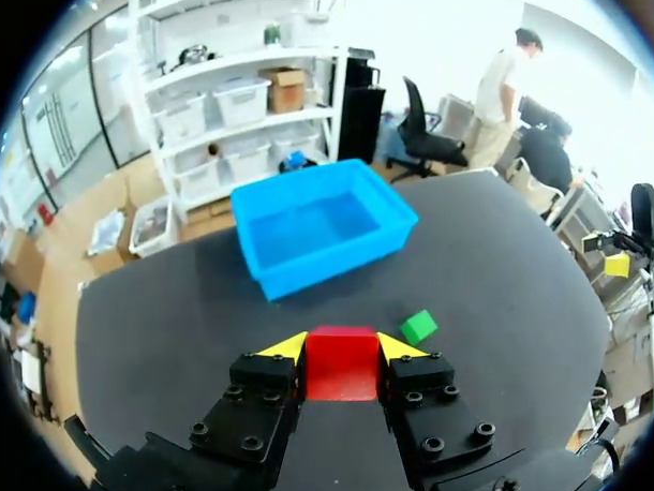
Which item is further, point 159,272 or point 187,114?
point 187,114

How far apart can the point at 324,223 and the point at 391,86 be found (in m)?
1.98

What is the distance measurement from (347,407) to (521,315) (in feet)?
1.07

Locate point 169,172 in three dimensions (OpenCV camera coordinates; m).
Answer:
(-0.990, -0.459, 1.113)

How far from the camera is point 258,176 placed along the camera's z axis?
4.584ft

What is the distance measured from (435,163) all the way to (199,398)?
216.7cm

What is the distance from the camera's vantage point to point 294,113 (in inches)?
45.24

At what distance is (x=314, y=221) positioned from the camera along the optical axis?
1.229 ft

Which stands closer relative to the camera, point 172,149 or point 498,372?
point 498,372

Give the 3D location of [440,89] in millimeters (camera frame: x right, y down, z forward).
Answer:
(1145, -1648, 1729)

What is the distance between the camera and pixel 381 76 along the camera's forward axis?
1.53 meters

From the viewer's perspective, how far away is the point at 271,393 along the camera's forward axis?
65mm

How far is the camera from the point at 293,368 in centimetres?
7.5

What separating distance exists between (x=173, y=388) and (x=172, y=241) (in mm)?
1178

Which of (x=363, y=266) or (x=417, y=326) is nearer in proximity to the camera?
(x=417, y=326)

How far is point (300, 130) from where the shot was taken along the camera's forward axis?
1472 mm

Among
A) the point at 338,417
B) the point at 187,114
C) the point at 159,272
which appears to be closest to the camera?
the point at 338,417

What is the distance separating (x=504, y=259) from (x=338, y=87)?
1.26 m

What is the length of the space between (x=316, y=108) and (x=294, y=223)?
116.3 centimetres

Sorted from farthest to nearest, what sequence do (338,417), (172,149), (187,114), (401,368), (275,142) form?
1. (275,142)
2. (172,149)
3. (187,114)
4. (338,417)
5. (401,368)

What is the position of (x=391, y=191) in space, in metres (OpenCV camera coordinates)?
(0.098, -0.083, 0.327)

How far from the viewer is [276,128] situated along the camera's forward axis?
4.638 ft

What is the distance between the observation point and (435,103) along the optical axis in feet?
6.07
